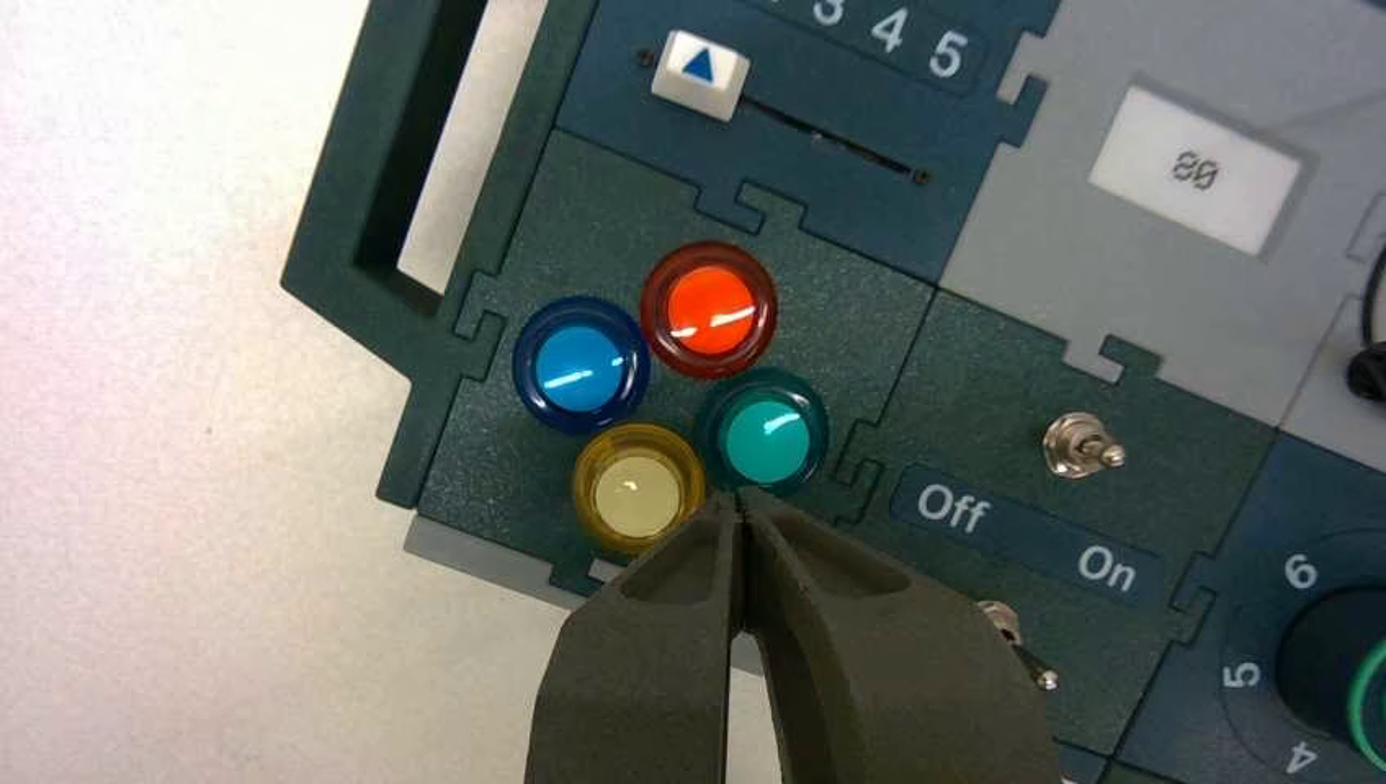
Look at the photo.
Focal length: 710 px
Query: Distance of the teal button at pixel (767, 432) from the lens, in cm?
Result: 16.8cm, roughly.
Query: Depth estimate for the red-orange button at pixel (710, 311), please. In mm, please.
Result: I'd say 164mm.
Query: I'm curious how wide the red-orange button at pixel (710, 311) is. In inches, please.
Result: Close to 0.8in.
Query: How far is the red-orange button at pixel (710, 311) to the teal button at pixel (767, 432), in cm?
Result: Around 3.2cm.
